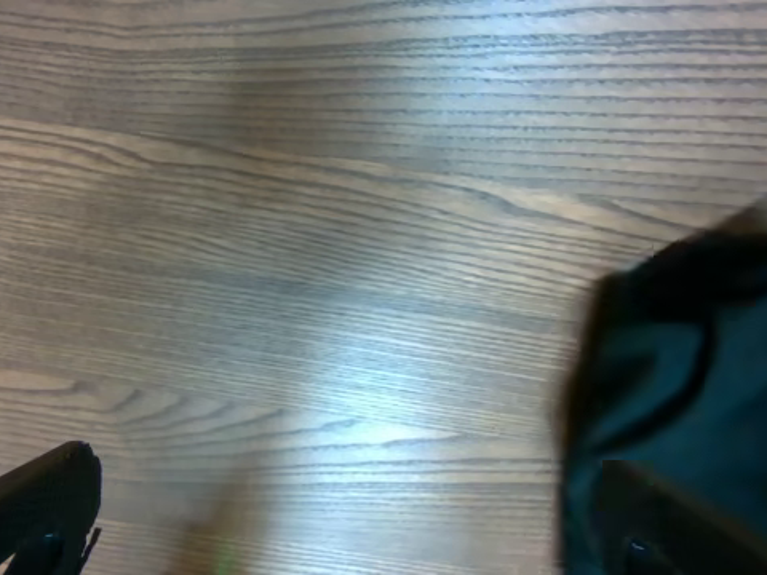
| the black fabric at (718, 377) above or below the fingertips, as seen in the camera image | above |
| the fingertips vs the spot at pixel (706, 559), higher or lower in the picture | higher |
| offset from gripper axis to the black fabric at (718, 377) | right 0.203 m, down 0.096 m |
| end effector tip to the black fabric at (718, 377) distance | 0.276 m |
